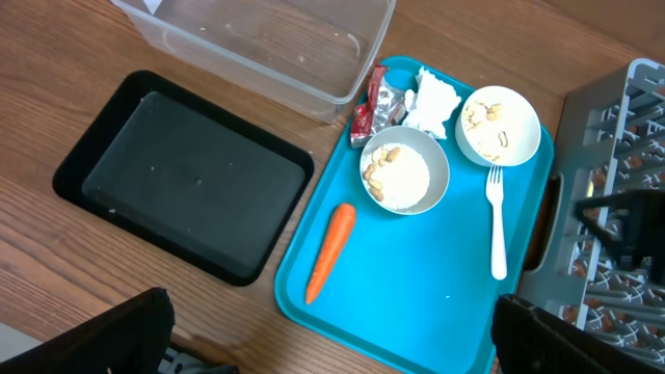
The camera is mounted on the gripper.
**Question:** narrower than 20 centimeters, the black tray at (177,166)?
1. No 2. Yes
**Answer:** 1.

